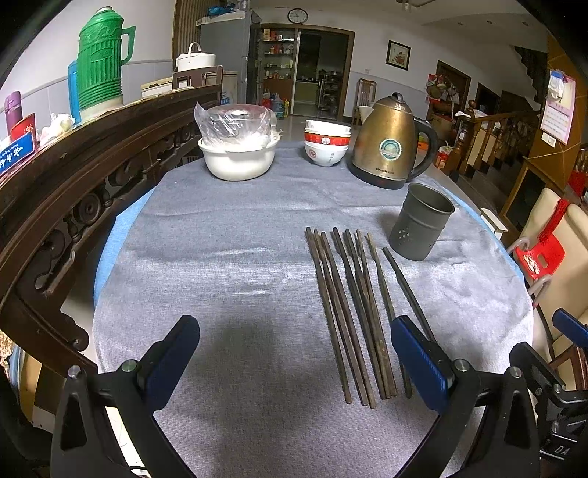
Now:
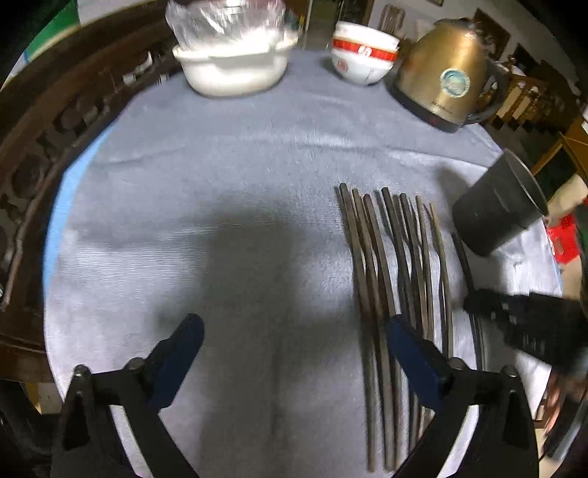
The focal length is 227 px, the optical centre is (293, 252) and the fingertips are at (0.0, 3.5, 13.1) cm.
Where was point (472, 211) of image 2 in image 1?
[398, 231]
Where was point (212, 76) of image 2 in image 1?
[225, 165]
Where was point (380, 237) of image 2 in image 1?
[331, 253]
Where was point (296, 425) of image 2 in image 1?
[283, 373]
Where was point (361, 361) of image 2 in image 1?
[327, 327]
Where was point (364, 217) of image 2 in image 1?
[321, 244]
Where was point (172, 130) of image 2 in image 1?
[200, 200]
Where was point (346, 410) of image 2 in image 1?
[320, 362]
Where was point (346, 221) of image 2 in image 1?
[310, 247]
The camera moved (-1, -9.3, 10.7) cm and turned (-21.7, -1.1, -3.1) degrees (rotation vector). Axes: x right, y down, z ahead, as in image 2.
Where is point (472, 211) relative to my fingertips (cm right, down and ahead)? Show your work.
Same point in image 1: (398, 231)
Lens distortion: too large to triangulate
Depth ≈ 16.0 cm
Right of the camera ≈ 16.8 cm
Down from the camera ≈ -3.8 cm
From the fingertips = (right, down, depth) − fingertips = (16.8, -3.8, 16.0) − (0.0, 3.5, 13.1) = (16.8, -7.3, 2.9) cm
If I closed now, would that point be between the fingertips? no
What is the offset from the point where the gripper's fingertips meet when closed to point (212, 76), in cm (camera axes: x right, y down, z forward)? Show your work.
Same point in image 1: (225, 165)
Lens distortion: too large to triangulate
Depth ≈ 18.4 cm
Right of the camera ≈ -9.1 cm
Down from the camera ≈ -19.7 cm
From the fingertips = (right, down, depth) − fingertips = (-9.1, -19.7, 18.4) − (0.0, 3.5, 13.1) = (-9.1, -23.2, 5.3) cm
If I closed now, would that point be between the fingertips? no
